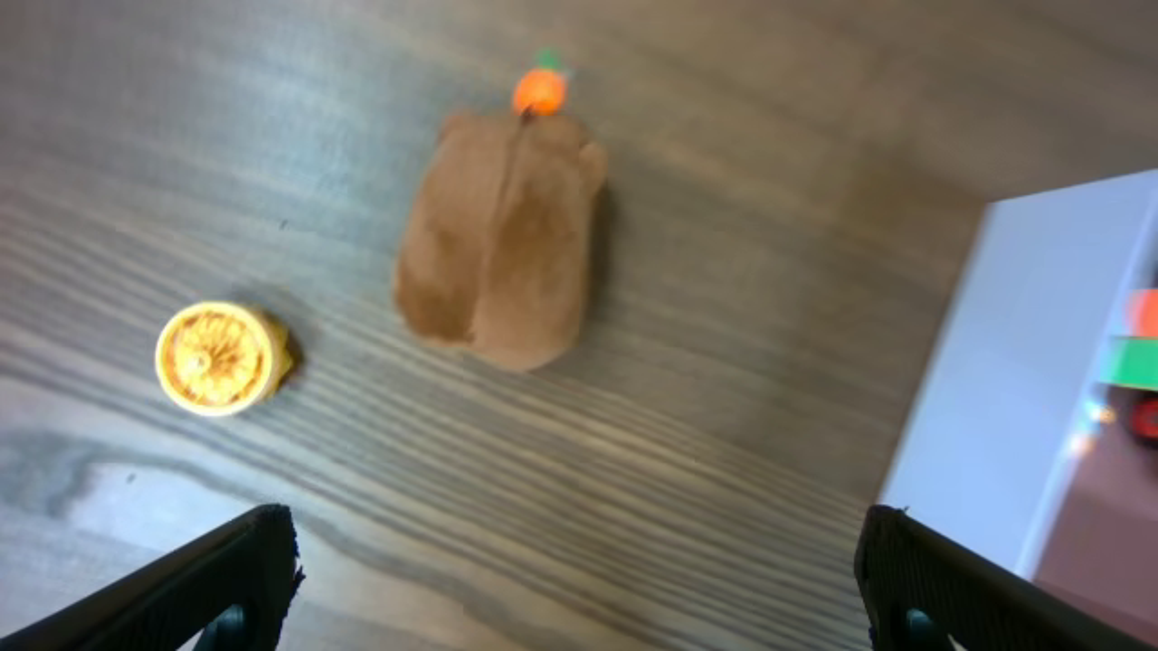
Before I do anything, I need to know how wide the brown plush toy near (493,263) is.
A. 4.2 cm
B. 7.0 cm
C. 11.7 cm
B
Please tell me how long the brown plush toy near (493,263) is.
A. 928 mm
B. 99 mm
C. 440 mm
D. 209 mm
B
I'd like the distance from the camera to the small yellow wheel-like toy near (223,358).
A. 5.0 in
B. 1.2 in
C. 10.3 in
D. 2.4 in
C
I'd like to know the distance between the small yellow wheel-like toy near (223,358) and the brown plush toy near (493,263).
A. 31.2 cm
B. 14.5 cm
B
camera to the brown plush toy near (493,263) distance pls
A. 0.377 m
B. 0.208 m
B
